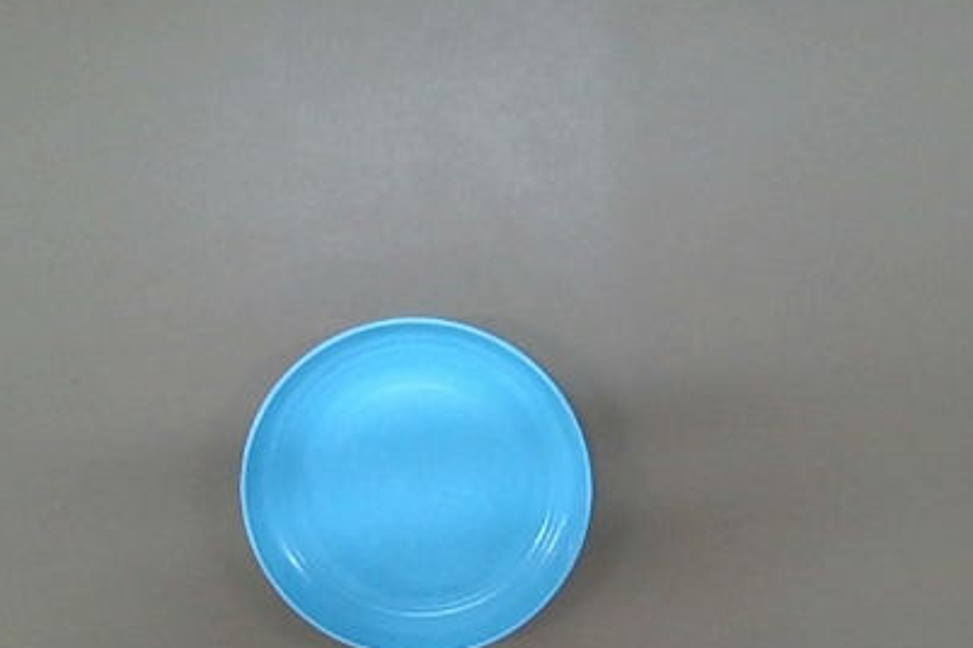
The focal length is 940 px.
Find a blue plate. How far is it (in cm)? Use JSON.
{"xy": [417, 467], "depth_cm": 54.8}
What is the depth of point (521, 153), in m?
0.523
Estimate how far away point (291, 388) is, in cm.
52.6
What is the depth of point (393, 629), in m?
0.550
